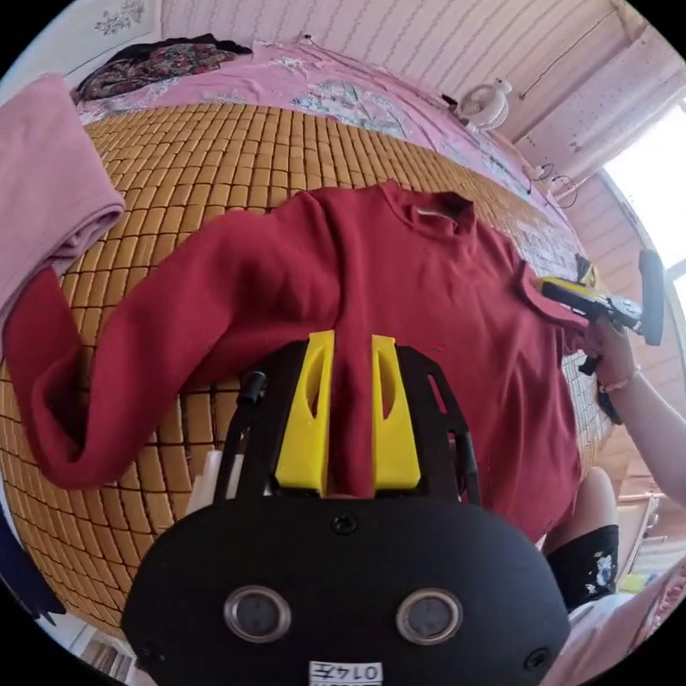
Does the surface at (522, 202) appear closer to the camera than the surface at (412, 447) in this picture? Reply YES or NO. NO.
Does the surface at (194, 431) appear closer to the camera than the surface at (254, 134) in this picture? Reply YES or NO. YES.
Does the surface at (526, 243) appear closer to the camera than the surface at (191, 413) in this picture? Reply YES or NO. NO.
I want to know how far the surface at (175, 483) is from the camera. A rough figure will do. Approx. 6 inches.
